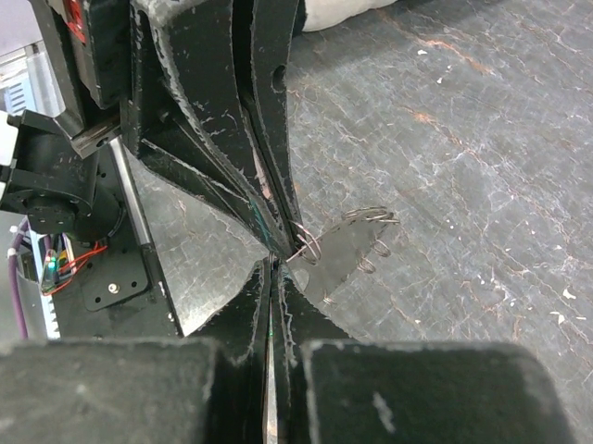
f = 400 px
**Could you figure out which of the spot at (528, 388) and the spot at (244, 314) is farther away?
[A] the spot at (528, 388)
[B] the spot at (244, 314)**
B

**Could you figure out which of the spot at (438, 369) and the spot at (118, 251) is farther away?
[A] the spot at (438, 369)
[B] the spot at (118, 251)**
B

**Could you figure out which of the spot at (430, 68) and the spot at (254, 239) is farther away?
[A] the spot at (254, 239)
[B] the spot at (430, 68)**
B

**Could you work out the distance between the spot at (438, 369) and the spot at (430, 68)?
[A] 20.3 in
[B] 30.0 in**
A

